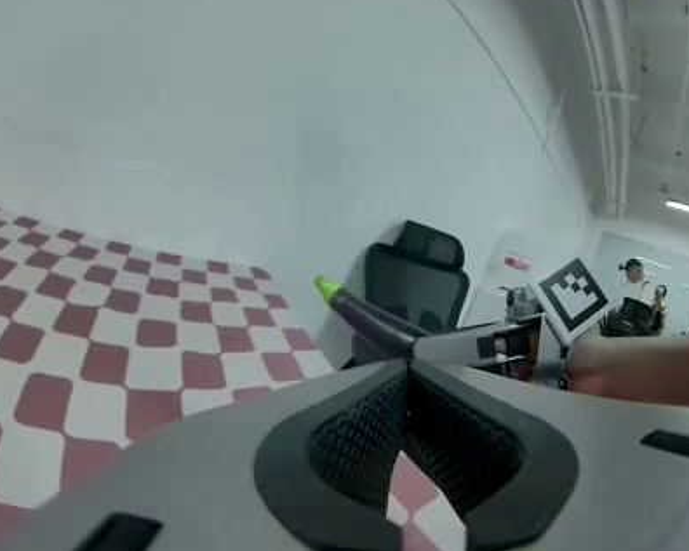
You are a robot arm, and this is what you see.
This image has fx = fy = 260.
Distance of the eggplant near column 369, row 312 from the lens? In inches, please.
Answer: Its depth is about 10.8 inches.
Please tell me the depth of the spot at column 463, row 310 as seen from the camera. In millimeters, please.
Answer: About 1678 millimeters.
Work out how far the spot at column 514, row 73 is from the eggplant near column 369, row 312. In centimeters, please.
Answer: Roughly 169.2 centimeters.
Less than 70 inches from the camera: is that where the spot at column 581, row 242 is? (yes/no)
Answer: No
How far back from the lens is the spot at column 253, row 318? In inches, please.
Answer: That's 23.5 inches.
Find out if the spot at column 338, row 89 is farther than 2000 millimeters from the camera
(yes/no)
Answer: No
